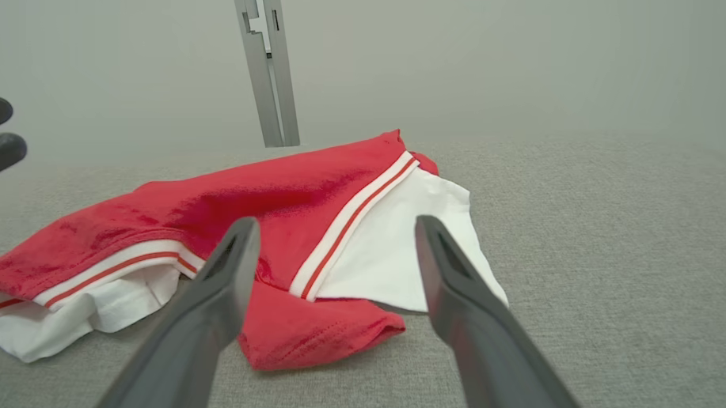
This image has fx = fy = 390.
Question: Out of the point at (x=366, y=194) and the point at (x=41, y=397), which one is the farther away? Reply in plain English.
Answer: That would be the point at (x=366, y=194).

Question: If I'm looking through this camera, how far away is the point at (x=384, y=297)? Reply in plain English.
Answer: It's roughly 24.9 cm from the lens.

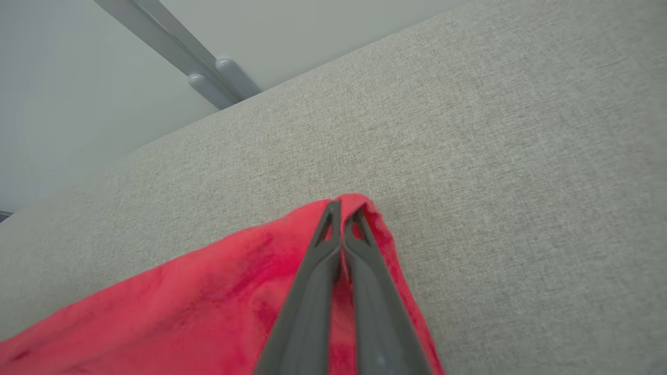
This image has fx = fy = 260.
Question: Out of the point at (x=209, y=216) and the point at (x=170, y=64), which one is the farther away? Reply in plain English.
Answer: That would be the point at (x=170, y=64).

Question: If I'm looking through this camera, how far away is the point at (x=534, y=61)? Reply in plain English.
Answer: It's roughly 17.8 cm from the lens.

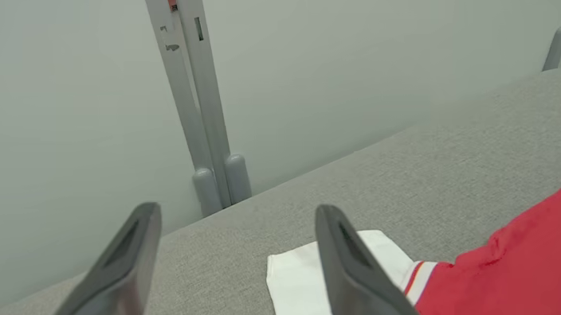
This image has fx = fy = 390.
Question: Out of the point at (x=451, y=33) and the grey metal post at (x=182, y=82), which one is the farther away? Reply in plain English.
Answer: That would be the point at (x=451, y=33).

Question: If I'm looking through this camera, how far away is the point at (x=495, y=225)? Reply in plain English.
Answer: It's roughly 38.6 cm from the lens.

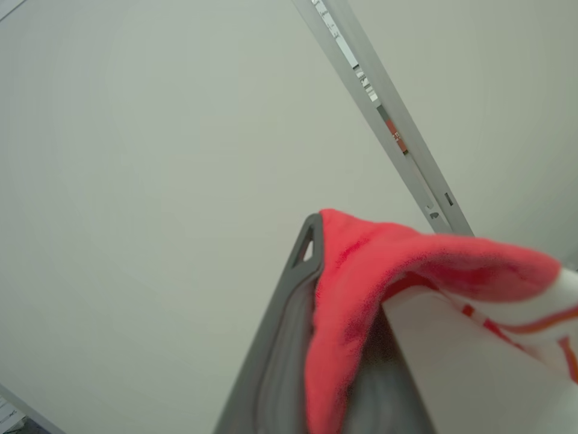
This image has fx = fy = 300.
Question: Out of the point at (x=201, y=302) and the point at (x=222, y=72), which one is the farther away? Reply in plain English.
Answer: That would be the point at (x=201, y=302).

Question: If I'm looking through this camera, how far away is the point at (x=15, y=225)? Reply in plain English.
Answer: It's roughly 58.8 cm from the lens.

